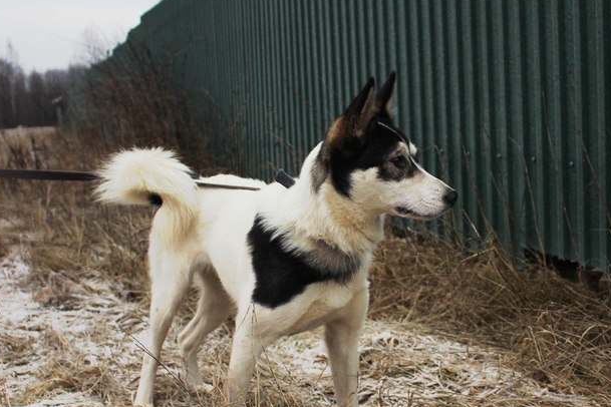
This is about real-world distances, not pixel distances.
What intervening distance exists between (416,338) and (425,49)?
266 cm

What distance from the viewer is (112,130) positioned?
11.0 metres

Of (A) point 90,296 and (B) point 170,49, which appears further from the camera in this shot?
(B) point 170,49

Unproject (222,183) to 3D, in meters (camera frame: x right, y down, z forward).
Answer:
(-0.38, -0.09, 4.09)

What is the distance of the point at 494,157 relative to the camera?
223 inches

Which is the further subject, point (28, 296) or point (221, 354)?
point (28, 296)

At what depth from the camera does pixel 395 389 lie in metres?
3.99

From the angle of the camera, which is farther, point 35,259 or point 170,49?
point 170,49

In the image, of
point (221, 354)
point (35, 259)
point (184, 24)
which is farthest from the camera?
point (184, 24)

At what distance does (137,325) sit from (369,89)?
9.32 ft

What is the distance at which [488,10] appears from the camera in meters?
5.68

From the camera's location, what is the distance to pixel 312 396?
401 centimetres

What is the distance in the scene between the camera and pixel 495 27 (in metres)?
5.59

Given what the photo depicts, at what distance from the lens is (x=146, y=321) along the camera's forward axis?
17.8 feet

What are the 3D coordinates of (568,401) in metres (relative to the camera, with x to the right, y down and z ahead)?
(1.07, 0.81, 3.52)

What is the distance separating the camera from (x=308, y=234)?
3.26 metres

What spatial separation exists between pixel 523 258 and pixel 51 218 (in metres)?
4.73

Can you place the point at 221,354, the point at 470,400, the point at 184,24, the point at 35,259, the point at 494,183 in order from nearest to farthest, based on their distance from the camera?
the point at 470,400 → the point at 221,354 → the point at 494,183 → the point at 35,259 → the point at 184,24

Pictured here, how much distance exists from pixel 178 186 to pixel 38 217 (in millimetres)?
5004

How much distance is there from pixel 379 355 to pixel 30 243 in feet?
15.2

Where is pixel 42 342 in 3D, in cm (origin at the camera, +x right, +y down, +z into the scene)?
(-144, 77, 499)

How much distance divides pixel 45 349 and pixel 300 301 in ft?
7.18

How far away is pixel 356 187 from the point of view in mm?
3215
